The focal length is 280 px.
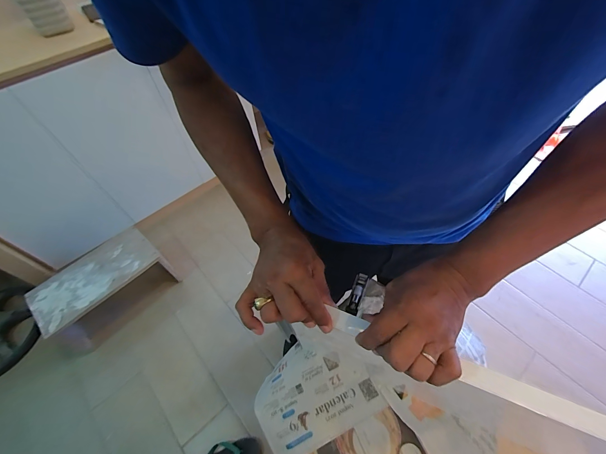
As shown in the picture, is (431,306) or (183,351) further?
(183,351)

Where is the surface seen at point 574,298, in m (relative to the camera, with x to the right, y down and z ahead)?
(1.211, 0.317, 1.265)

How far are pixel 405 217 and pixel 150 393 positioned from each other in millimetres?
1229

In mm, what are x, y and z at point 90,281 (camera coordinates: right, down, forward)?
(-832, 213, 1111)

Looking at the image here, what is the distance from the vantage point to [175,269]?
1.36 m

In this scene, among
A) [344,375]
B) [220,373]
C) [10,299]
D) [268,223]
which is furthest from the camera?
[10,299]

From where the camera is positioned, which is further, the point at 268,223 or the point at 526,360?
the point at 526,360

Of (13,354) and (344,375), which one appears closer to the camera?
(344,375)

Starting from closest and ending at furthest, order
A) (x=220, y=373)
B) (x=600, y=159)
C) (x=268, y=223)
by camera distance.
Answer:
1. (x=600, y=159)
2. (x=268, y=223)
3. (x=220, y=373)

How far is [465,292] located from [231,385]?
1049 millimetres

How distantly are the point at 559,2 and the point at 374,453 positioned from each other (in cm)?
67.2

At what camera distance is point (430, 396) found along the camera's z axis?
58.8 centimetres

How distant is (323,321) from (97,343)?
1.32 metres

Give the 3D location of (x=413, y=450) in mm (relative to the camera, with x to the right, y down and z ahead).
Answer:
(209, 422, 535)

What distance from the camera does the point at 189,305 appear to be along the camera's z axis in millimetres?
1271

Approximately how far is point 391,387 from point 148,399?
3.153ft

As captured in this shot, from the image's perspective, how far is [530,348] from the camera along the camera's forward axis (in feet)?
3.75

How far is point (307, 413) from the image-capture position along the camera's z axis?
576 mm

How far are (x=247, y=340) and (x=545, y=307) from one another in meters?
1.31

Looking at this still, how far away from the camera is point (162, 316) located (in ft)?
4.08

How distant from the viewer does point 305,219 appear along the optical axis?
1.560 ft

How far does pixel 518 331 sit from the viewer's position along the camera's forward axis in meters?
1.21

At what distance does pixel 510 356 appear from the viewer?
3.821ft
